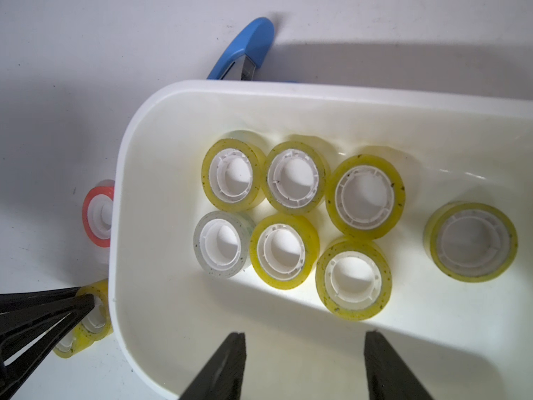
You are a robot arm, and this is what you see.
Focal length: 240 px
Operator: Left/right offset of the blue clip with respect to the end effector? Report lengths in centimeters. No need to be exact.
Robot: left 3
Operator: how far ahead of the gripper tips is the blue clip along its axis
Report lengths in centimeters. No need to be exact. Leave out the unit.
Robot: 13
Operator: How far is it, along the gripper's heading, from the fingertips to the speckled yellow roll seen at (281, 266)? Report lengths in centimeters. No need to be exact. Leave out the unit.
Robot: 8
Operator: in my own camera frame should I move up or down so I'm pointing straight at the blue clip
Robot: up
Operator: State whether the speckled yellow roll seen at (281, 266) appears left or right of the gripper.
Robot: left
